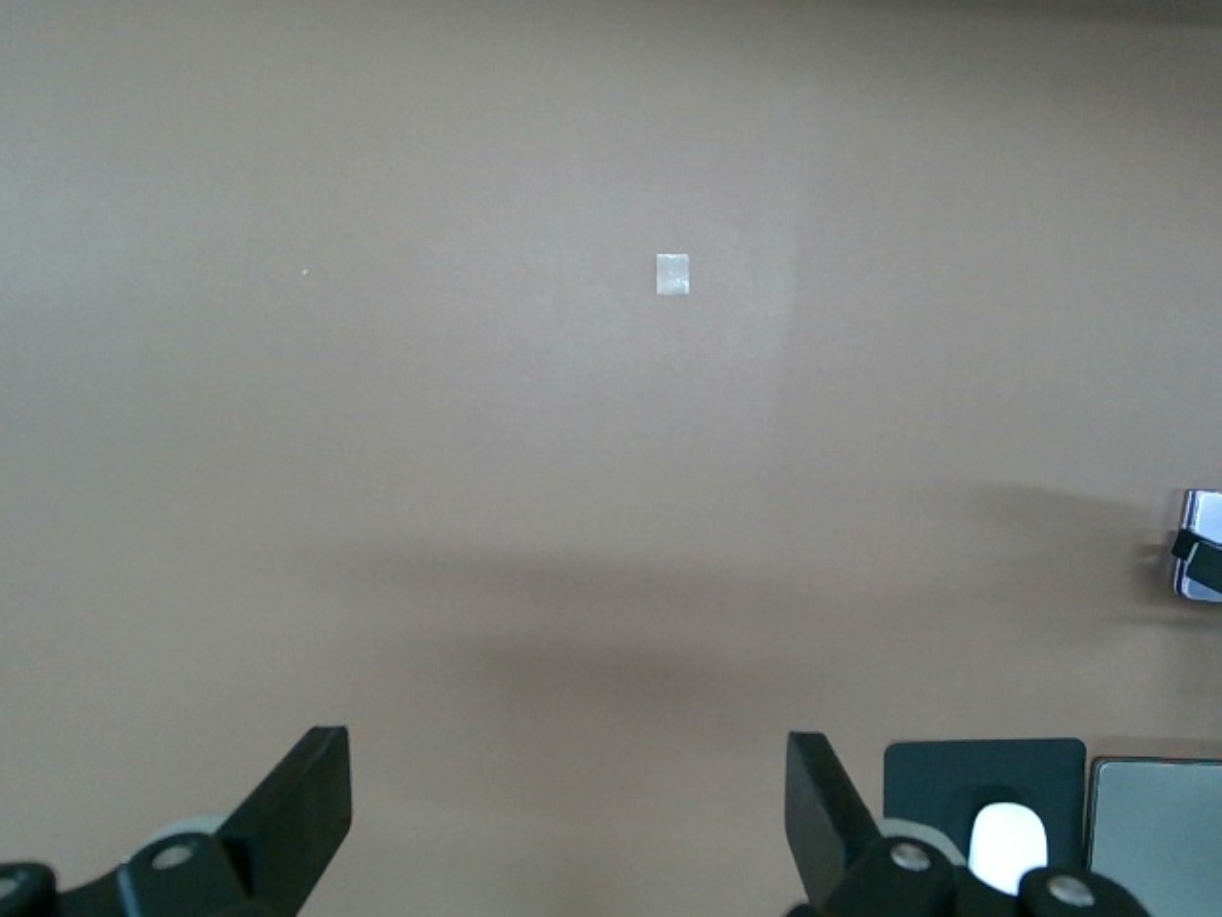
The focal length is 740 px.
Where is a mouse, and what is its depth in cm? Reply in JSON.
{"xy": [1007, 837], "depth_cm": 57.4}
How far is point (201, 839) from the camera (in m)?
0.11
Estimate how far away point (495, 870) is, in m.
0.60
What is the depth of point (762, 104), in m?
0.54
